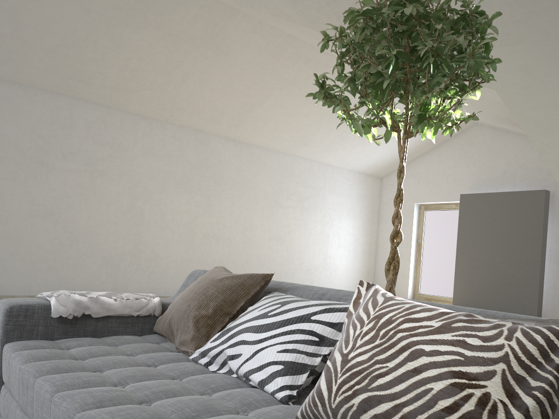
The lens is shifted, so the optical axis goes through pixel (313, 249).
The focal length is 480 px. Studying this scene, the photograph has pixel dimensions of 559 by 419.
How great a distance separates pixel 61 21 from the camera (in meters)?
5.50

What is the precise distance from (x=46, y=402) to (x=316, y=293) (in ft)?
2.90

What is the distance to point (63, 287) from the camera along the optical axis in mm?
6778

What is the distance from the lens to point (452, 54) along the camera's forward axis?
80.8 inches

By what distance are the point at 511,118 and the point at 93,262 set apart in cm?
647

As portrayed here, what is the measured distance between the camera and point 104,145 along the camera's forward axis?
7078 millimetres

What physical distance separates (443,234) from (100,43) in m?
7.16

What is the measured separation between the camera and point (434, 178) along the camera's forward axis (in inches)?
401

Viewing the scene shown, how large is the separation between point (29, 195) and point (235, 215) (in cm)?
322

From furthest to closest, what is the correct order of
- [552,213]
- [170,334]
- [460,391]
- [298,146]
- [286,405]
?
[298,146], [552,213], [170,334], [286,405], [460,391]

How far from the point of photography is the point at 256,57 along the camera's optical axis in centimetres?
663

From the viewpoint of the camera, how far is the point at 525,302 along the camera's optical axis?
8262mm

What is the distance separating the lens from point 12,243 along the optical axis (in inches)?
250

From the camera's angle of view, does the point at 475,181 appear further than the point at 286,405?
Yes

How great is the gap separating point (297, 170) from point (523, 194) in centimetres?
416

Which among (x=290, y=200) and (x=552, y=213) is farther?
(x=290, y=200)

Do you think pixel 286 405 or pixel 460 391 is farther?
pixel 286 405

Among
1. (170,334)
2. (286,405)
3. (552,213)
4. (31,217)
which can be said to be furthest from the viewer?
(552,213)

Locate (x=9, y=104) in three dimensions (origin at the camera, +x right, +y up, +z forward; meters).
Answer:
(-3.93, 1.88, 6.27)

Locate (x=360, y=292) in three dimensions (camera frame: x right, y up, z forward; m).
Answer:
(0.12, -0.11, 1.24)

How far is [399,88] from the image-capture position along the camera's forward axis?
6.08 ft

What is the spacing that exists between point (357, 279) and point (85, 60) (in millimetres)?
6801

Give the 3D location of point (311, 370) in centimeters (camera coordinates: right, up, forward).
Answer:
(0, -33, 133)
